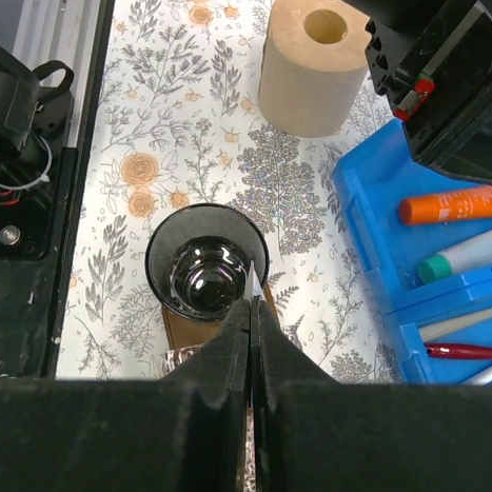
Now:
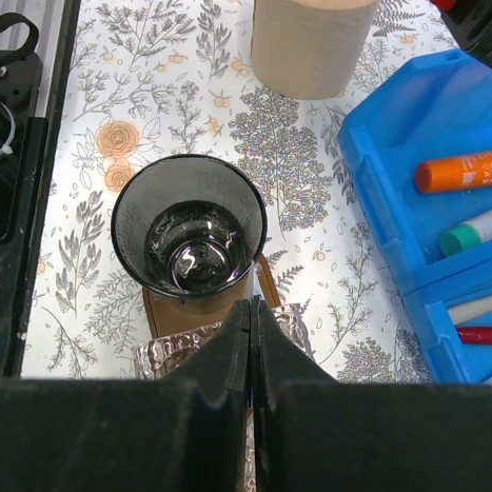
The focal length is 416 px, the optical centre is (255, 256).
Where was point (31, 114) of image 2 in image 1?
[63, 144]
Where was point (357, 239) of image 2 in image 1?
[346, 264]
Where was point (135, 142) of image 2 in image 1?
[155, 172]
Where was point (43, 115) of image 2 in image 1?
[74, 145]
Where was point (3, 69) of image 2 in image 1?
[41, 105]
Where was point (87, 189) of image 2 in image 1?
[113, 213]
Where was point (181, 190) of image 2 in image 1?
[199, 228]
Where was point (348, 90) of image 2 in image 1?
[343, 128]
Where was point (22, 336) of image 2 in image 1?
[55, 340]
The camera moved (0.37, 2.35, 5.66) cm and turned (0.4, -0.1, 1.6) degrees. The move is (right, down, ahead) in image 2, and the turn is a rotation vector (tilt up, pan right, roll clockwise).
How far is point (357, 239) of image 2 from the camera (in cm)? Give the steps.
In image 1: (346, 264)
Lens distortion: small
Corrected for the turn = (346, 264) rotated by (-0.4, 0.1, -1.6) degrees = (347, 264)
Disparity in y = 264 - 239 = 25 px
Pixels from centre = 264 - 256 = 8 px
Depth = (focal length * move down - pixels from centre * move ahead) / disparity = (416 * 2.35 - 8 * 5.66) / 25 = (977.6 - 45.28) / 25 = 932.32 / 25 = 37.3 cm
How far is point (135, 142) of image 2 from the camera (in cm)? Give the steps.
In image 1: (155, 172)
Lens distortion: small
Corrected for the turn = (155, 172) rotated by (-0.4, 0.1, -1.6) degrees = (154, 178)
Disparity in y = 178 - 142 = 36 px
Pixels from centre = 178 - 256 = -78 px
Depth = (focal length * move down - pixels from centre * move ahead) / disparity = (416 * 2.35 - (-78) * 5.66) / 36 = (977.6 - (-441.48)) / 36 = 1419.08 / 36 = 39.4 cm
